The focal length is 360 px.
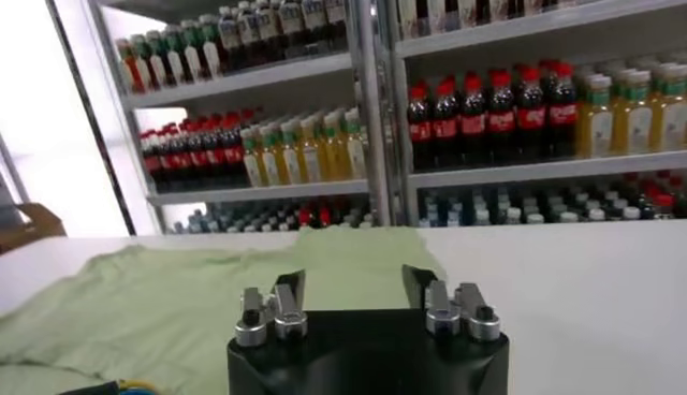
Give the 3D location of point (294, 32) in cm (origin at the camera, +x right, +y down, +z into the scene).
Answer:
(-15.5, -49.5, 103.9)

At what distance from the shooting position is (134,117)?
204.3 cm

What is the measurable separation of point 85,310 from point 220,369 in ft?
0.83

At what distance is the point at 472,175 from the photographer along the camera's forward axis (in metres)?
0.95

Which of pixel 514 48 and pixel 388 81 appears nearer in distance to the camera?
pixel 388 81

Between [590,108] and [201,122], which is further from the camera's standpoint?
[201,122]

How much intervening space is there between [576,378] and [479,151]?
0.79 m

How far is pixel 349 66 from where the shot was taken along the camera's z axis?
0.97 metres

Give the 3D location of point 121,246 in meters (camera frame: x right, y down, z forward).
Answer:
(-0.415, 0.082, 0.649)

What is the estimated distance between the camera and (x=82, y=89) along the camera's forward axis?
1166 millimetres

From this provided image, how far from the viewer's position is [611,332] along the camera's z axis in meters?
0.28

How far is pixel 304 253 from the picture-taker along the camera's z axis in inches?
19.30

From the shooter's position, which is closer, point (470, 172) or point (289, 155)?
point (470, 172)

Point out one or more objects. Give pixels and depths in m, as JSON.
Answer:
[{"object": "shirt", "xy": [181, 301], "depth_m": 0.425}]

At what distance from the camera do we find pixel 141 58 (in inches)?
47.60

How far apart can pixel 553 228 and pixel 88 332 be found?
560mm

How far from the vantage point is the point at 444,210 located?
3.730 feet

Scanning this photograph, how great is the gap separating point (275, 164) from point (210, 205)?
582mm
